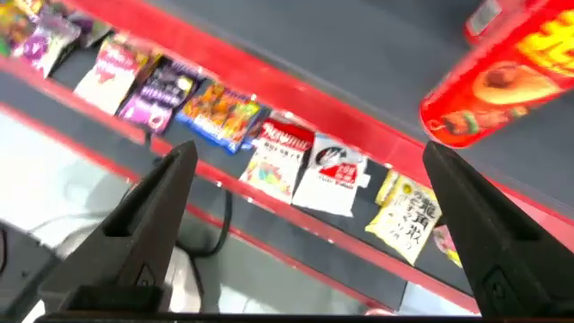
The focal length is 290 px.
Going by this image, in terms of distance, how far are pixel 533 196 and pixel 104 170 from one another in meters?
1.261

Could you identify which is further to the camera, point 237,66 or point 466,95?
point 237,66

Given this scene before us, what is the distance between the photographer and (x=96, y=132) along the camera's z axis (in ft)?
3.550

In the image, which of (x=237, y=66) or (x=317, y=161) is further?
(x=317, y=161)

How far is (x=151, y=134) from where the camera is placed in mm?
686

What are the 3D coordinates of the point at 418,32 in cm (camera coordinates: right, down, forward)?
(15.5, -15.4, 34.4)

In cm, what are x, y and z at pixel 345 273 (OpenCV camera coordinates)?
(20.7, 37.9, 102.8)

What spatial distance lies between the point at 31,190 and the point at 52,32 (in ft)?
2.279

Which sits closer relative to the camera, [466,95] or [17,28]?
[466,95]

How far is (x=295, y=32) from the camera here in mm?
310

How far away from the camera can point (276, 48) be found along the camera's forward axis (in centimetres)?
29.7

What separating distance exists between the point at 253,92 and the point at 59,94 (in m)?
0.670

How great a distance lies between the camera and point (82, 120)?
3.574 feet

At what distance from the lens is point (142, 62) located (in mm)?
706

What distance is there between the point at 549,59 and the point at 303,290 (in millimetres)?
1067

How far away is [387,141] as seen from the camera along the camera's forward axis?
29.2 cm

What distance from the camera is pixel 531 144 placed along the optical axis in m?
0.304

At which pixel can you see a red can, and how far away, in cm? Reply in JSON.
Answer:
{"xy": [502, 76], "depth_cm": 20.5}
